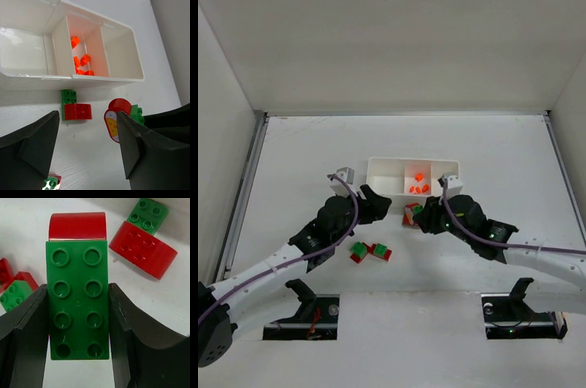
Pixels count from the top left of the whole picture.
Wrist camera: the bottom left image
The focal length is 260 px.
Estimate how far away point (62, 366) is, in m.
0.29
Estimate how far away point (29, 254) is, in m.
0.33
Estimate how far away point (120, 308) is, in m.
0.10
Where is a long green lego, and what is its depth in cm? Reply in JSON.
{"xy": [77, 299], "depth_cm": 13.0}
